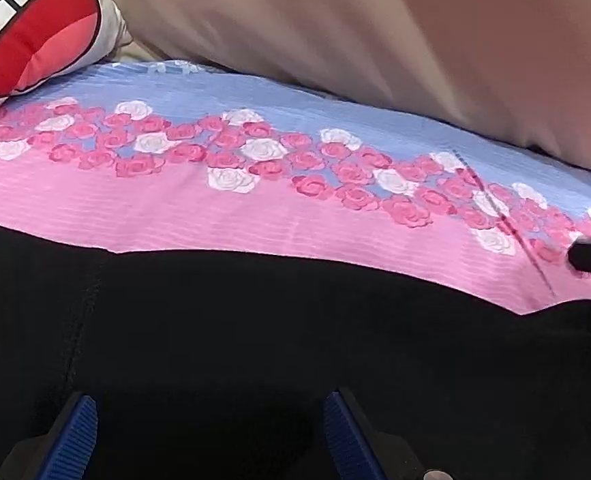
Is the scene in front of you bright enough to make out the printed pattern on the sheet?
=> Yes, the lighting is bright enough to see the printed roses clearly, though the image is a little soft.
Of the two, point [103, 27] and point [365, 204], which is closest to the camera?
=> Point [365, 204]
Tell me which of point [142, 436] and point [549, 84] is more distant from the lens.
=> Point [549, 84]
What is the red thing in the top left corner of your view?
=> It looks like part of a red cushion with black and white edging.
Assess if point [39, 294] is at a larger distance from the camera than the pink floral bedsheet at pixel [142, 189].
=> No
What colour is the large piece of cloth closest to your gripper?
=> Black
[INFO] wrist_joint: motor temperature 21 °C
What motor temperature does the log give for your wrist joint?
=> 21 °C
